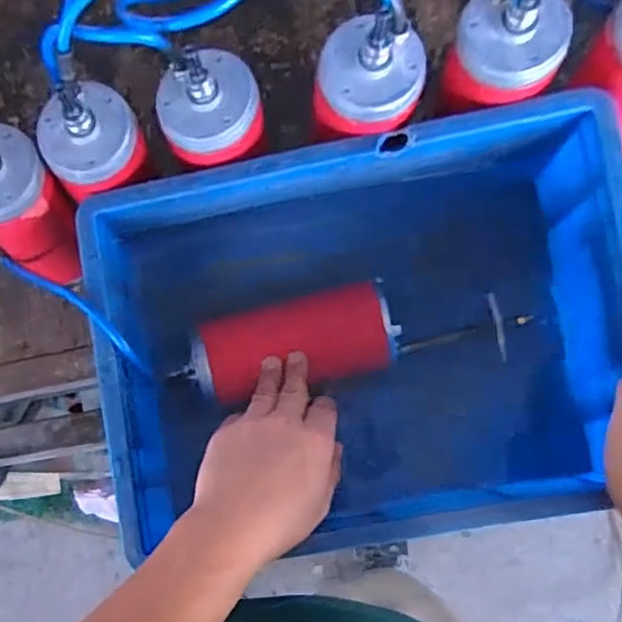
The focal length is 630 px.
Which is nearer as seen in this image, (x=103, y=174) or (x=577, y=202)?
(x=103, y=174)

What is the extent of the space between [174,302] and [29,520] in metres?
0.995

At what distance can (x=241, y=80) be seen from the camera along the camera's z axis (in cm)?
49.3

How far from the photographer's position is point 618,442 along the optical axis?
42.8cm

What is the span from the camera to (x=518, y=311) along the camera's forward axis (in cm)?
61.0

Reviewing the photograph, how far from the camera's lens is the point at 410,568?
1.270 m

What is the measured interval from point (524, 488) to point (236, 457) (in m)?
0.239

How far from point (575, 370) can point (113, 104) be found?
0.425 metres

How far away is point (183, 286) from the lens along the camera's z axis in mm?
572

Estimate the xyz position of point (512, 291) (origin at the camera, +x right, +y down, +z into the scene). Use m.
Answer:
(0.175, -0.010, 0.613)

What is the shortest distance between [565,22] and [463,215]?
0.164 meters

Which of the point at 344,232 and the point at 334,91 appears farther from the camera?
the point at 344,232

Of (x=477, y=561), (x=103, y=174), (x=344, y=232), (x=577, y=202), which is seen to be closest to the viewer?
(x=103, y=174)

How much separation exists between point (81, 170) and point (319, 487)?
292 millimetres

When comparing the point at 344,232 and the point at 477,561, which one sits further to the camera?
the point at 477,561

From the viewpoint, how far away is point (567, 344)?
57.4 centimetres

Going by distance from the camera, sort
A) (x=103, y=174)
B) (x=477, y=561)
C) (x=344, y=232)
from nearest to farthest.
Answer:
1. (x=103, y=174)
2. (x=344, y=232)
3. (x=477, y=561)

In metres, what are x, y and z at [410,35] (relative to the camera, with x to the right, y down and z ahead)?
(0.063, -0.184, 0.503)

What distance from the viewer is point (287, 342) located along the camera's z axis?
21.89 inches

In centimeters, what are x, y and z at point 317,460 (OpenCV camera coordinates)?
(0.3, 10.4, 42.8)

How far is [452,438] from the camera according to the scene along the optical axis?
1.907 ft

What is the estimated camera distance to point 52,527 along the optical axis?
130.2cm

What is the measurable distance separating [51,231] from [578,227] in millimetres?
433
